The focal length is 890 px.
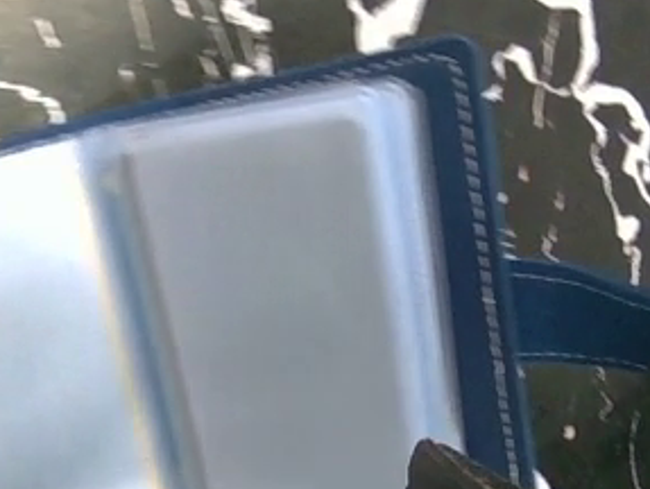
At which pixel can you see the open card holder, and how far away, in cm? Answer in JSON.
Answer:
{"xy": [139, 347], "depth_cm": 18.8}

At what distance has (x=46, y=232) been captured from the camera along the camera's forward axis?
0.173 metres

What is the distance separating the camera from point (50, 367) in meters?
0.181

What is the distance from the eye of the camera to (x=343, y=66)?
168 mm

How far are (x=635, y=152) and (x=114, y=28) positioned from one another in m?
0.147

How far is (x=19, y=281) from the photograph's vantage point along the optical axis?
6.82 inches

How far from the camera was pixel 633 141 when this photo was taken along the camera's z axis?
259 millimetres

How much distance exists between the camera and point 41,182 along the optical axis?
0.171m

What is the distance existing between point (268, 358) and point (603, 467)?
138mm

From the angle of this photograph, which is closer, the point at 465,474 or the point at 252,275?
the point at 465,474

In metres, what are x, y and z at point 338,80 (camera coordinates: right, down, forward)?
(0.002, -0.029, 0.168)

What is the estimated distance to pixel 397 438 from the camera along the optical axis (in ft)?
0.590

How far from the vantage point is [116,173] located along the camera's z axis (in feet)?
0.576

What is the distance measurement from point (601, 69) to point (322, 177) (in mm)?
113

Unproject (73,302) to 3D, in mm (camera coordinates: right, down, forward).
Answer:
(-52, 12, 179)

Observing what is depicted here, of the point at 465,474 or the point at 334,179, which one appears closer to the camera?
the point at 465,474

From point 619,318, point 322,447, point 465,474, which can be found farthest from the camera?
point 322,447
